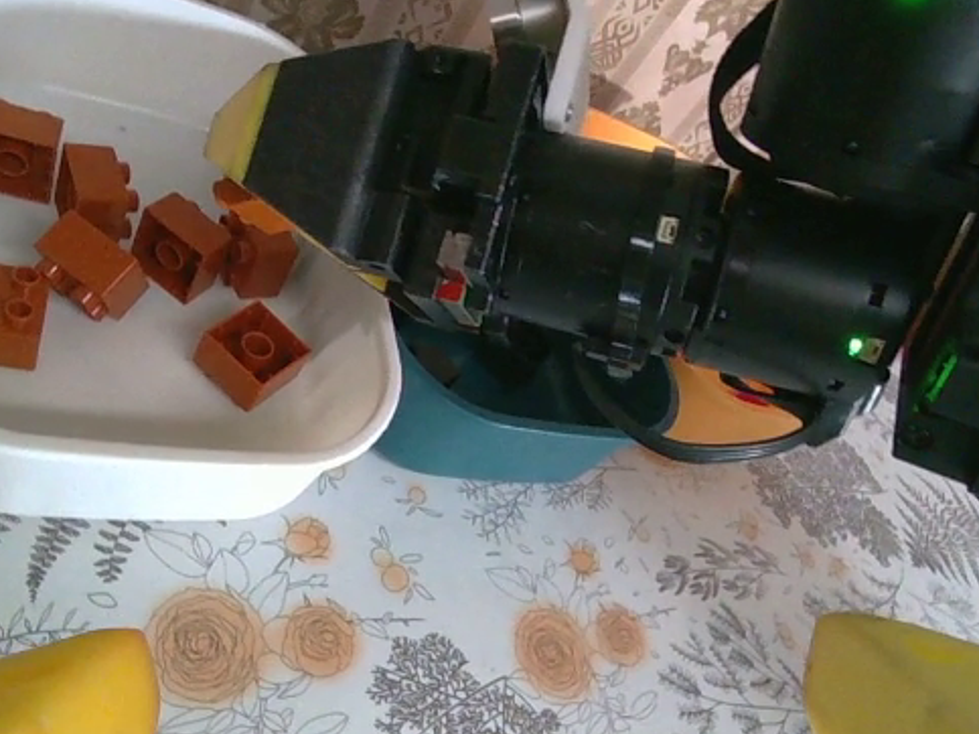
the white container at (x=112, y=475) approach depth from fingertips ... 0.12 m
fingertip-to-white container at (x=112, y=475) lateral offset ... left by 0.10 m
